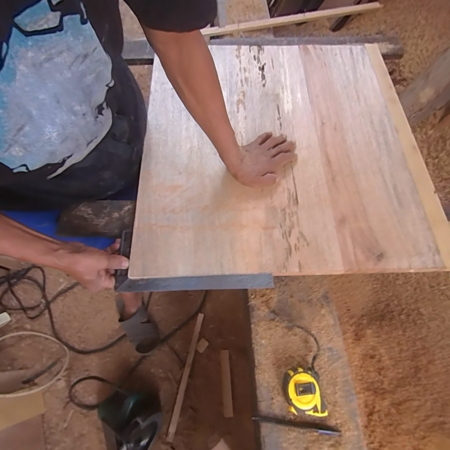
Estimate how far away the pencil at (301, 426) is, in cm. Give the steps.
Opposite edges: (253, 416), (341, 432)
Actual span parallel to the image plane ≈ 15.5 cm
Apparent span = √((341 - 253)² + (432 - 416)²) = 89 px
Focal length ≈ 260 px
Distance from the camera = focal length × actual span / apparent span = 260 × 15.5 / 89 = 45.3 cm
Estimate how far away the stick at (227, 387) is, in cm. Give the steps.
Opposite edges: (224, 349), (228, 417)
Actual span parallel to the image plane ≈ 26.7 cm
Apparent span = √((228 - 224)² + (417 - 349)²) = 68 px
Distance from the camera = focal length × actual span / apparent span = 260 × 26.7 / 68 = 102.1 cm
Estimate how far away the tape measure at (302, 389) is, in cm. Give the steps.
Opposite edges: (301, 366), (301, 414)
Actual span parallel to the image plane ≈ 8.4 cm
Apparent span = 414 - 366 = 48 px
Distance from the camera = focal length × actual span / apparent span = 260 × 8.4 / 48 = 45.5 cm
